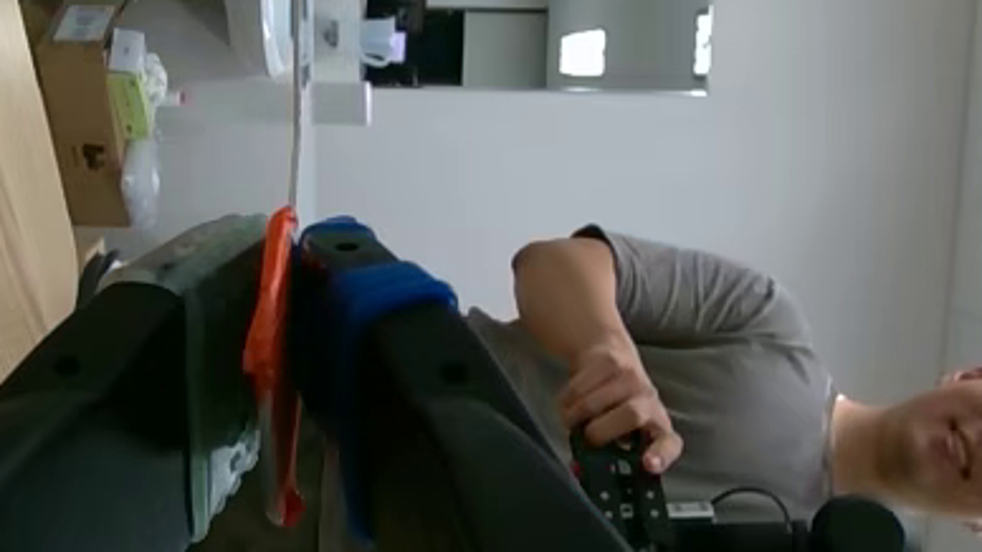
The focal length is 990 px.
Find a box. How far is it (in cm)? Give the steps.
Position in the image: (72, 36)
Edges: (74, 3), (77, 224)
Size in pixels = sqrt((77 - 74)^2 + (224 - 3)^2) = 221 px
True size ≈ 47.5 cm
Depth = focal length * true size / size in pixels = 990 * 47.5 / 221 = 212.8 cm
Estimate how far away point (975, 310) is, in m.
2.342
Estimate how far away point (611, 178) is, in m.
2.463
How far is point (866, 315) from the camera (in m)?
2.475
